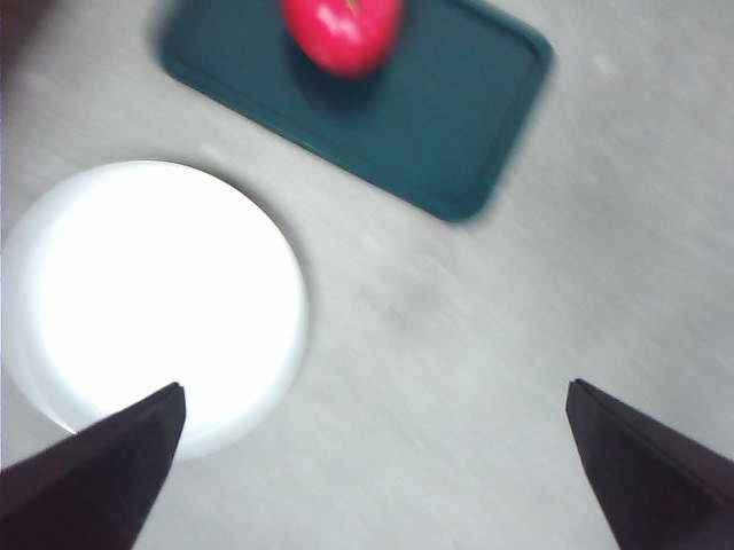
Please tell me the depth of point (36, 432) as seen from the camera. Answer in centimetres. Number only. 33.9
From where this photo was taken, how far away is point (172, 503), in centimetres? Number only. 34.5
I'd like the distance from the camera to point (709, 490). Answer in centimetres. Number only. 7.7
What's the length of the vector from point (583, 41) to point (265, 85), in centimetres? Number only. 25.3
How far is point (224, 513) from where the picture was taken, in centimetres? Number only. 34.8
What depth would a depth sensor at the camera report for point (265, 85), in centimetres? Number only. 37.4
